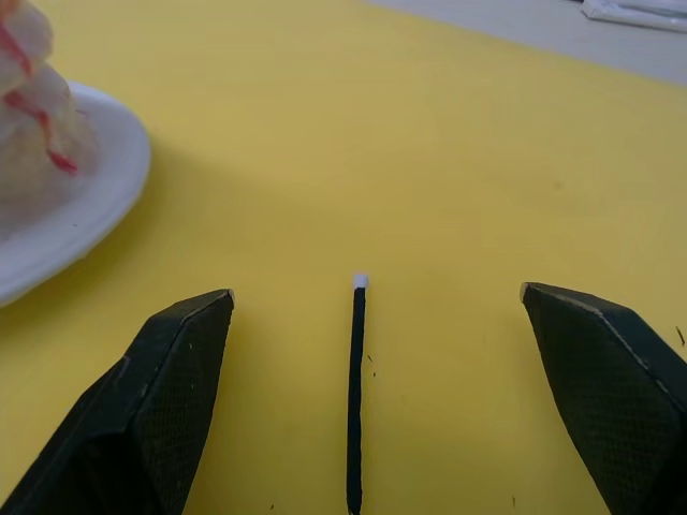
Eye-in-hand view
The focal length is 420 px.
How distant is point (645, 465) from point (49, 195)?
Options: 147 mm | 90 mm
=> 147 mm
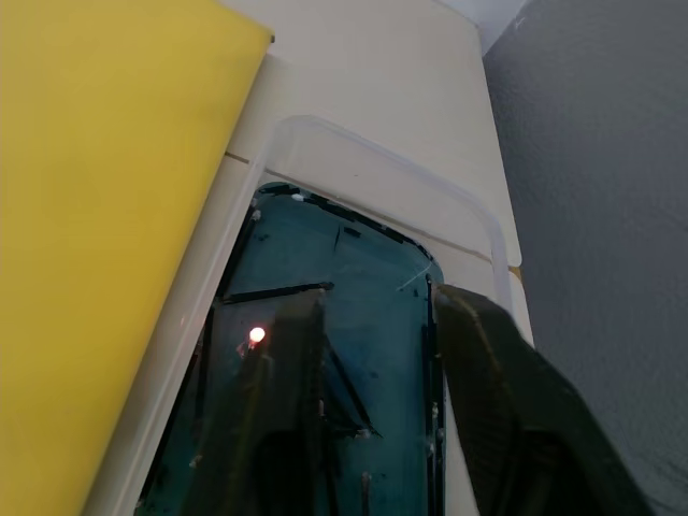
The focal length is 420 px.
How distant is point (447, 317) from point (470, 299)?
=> 7 mm
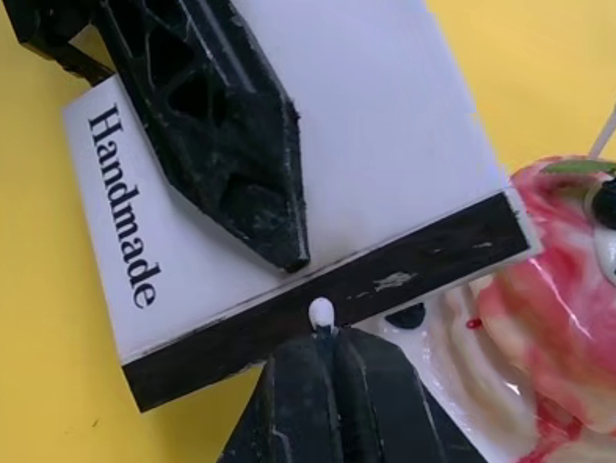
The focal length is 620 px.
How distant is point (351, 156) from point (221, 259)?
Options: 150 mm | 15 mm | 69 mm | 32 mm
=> 32 mm
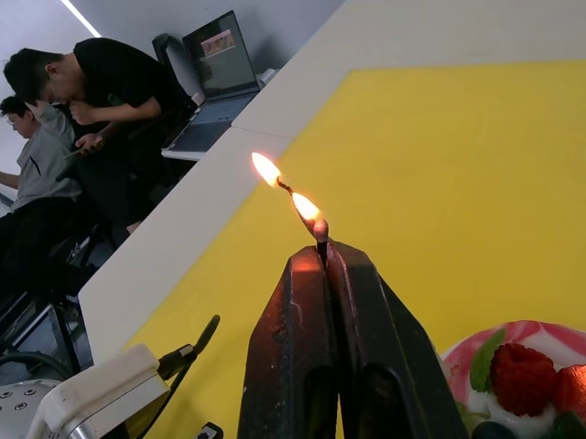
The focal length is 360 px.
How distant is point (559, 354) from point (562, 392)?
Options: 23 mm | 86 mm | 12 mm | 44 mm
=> 23 mm
